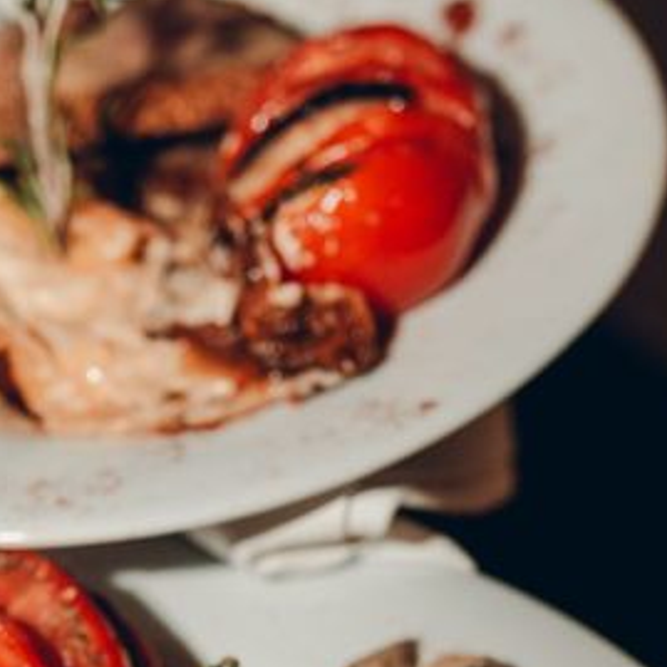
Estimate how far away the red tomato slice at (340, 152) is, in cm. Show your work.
Endpoints: (386, 22), (388, 314)
Actual size ≈ 6.6 cm
Size in pixels = √((388 − 386)² + (314 − 22)²) = 292 px
Focal length ≈ 2080 px
Depth = focal length × actual size ÷ size in pixels = 2080 × 6.6 ÷ 292 = 47.0 cm
